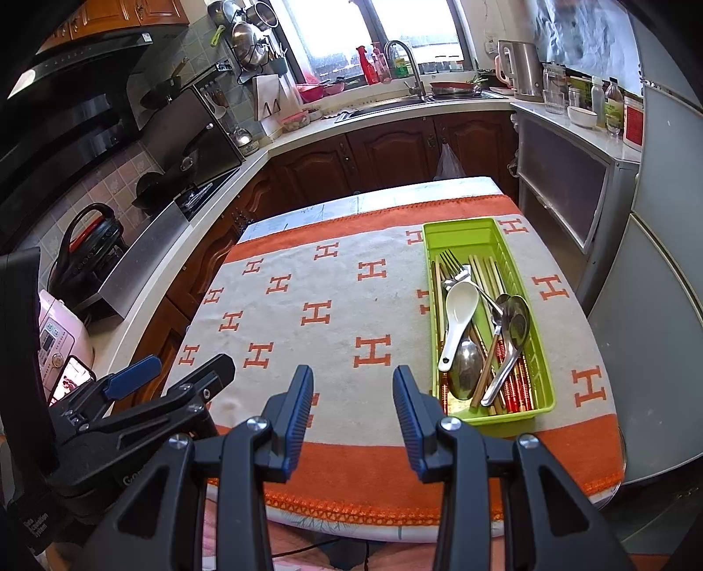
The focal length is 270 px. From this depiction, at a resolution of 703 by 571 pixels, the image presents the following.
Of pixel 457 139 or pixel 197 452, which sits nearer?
pixel 197 452

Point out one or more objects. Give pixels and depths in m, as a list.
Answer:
- green tray (546, 387): 0.195 m

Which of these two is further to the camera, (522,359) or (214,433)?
(522,359)

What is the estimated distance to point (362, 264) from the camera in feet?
1.45

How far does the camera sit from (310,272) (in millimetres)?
470

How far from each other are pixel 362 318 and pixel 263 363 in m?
0.16

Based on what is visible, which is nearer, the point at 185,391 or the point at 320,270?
the point at 185,391

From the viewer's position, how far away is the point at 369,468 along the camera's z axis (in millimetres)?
235

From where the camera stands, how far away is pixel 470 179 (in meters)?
0.55

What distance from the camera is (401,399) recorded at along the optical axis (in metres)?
0.10

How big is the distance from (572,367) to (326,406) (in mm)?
295

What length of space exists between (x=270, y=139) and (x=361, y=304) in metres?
1.15

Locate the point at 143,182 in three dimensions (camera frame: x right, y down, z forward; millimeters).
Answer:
(-951, -546, 853)

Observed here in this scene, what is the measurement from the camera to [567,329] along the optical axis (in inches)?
10.04

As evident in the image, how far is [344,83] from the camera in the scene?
1183 millimetres

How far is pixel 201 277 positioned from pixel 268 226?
0.23 metres

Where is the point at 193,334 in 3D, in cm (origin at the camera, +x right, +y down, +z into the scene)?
(-31.4, 6.3, 46.3)

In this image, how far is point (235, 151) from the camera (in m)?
0.91
